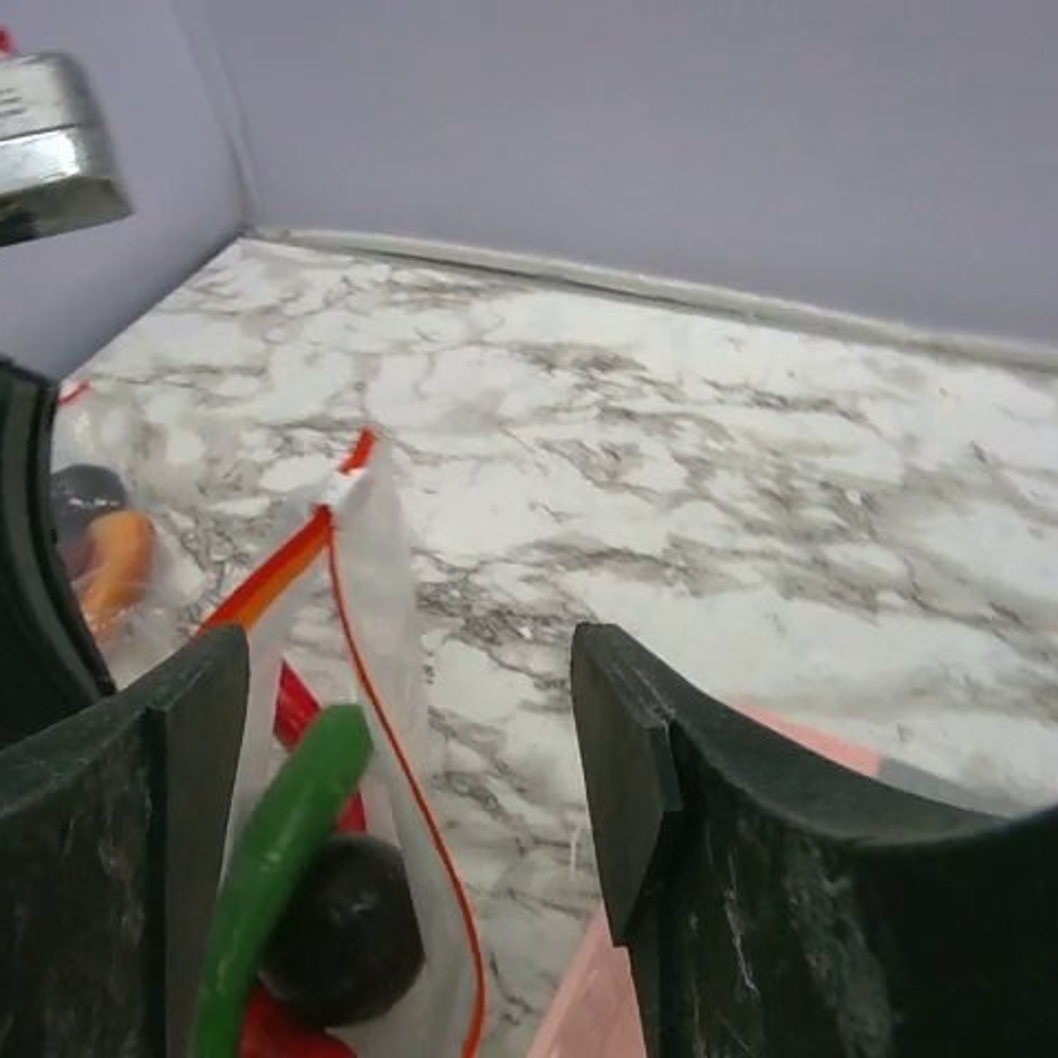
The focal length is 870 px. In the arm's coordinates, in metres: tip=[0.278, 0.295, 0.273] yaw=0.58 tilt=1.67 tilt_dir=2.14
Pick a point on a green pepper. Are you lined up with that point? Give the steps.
Green pepper: at (309, 792)
Where the gripper would land, going straight down: (545, 1050)
Gap right in the image ≈ -0.066 m
Gap up in the image ≈ 0.055 m
Image right, in the arm's axes = (cos(yaw), sin(yaw)) = (cos(0.58), sin(0.58)) = (0.836, 0.548)
Image up, in the arm's axes = (-sin(yaw), cos(yaw)) = (-0.548, 0.836)
Move = gap right × image right + gap up × image up = -0.066 × (0.836, 0.548) + 0.055 × (-0.548, 0.836) = (-0.085, 0.010) m
Goal = tip + move = (0.278, 0.295) + (-0.085, 0.010) = (0.193, 0.305) m
Distance to move = √((-0.085)² + 0.010²) = 0.086 m
Lined up (within 0.02 m)? 0.086 ≥ 0.02, so no
